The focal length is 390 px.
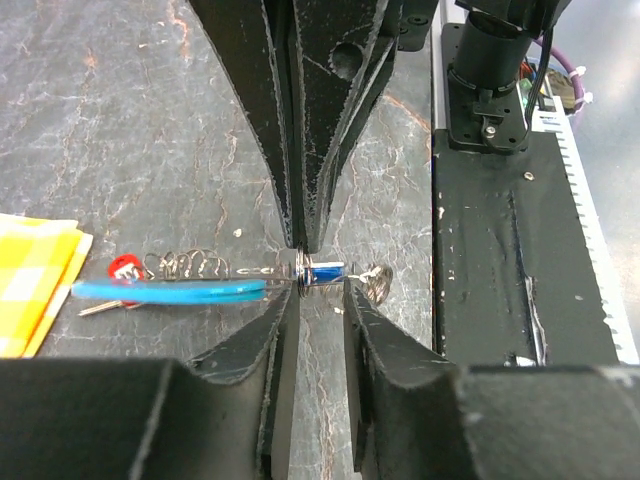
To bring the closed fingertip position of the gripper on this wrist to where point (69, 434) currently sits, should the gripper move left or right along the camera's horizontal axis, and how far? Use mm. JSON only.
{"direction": "left", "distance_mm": 18}

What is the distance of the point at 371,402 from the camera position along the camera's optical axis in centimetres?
7.6

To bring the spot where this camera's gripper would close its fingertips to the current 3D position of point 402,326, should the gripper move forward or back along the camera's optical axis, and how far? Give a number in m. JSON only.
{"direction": "forward", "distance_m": 0.116}

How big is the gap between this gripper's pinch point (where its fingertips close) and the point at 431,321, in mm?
144

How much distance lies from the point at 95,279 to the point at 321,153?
240 mm

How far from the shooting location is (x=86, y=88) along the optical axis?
39.6cm

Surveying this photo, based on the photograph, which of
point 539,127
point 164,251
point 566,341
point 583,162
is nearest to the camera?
point 566,341

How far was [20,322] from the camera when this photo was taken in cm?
25.1

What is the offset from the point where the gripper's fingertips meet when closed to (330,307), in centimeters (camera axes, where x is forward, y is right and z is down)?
(12.3, 0.5, 2.7)

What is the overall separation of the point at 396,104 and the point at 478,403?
0.39 meters

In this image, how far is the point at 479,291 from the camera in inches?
10.97

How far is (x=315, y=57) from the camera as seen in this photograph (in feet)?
0.30

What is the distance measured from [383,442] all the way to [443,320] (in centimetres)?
22.0

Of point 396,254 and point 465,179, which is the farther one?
point 465,179

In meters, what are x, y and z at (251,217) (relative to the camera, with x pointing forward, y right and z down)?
(0.312, -0.059, -0.019)

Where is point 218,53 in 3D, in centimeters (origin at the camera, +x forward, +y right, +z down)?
(9.5, -2.6, -4.6)

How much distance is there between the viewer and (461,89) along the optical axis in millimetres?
383

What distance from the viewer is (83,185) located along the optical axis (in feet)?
1.07

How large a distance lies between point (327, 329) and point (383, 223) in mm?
98

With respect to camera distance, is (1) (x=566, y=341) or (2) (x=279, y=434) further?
(1) (x=566, y=341)

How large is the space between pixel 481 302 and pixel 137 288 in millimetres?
233

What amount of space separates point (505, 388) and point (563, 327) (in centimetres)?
27.6

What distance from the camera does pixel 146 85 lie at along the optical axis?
1.309 feet

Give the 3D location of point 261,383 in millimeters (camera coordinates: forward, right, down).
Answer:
(69, -11, 25)

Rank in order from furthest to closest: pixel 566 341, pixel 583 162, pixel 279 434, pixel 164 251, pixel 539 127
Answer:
pixel 539 127
pixel 583 162
pixel 164 251
pixel 566 341
pixel 279 434

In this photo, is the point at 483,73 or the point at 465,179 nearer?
the point at 465,179

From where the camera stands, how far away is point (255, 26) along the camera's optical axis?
87mm
